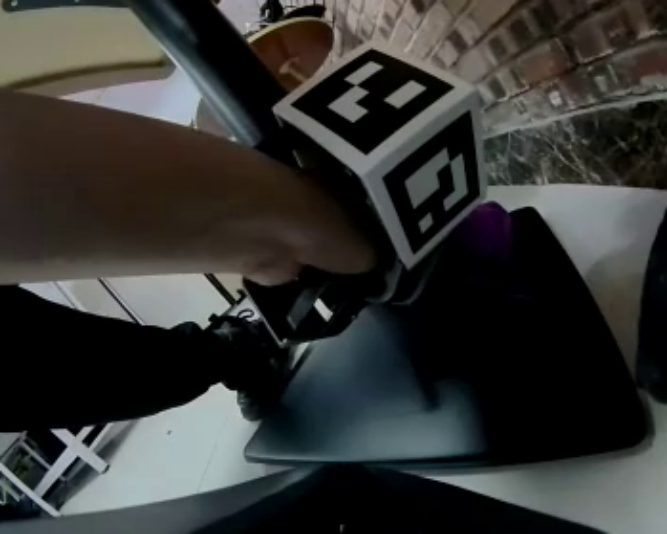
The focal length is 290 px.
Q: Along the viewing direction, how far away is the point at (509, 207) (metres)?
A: 0.531 m
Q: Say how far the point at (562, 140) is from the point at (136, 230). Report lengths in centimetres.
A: 58.9 cm
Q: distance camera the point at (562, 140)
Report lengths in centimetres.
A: 40.5 cm
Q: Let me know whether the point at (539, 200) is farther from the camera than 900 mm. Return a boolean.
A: false
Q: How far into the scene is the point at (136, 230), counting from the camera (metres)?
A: 0.102 m
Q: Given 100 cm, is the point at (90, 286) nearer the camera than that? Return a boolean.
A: false
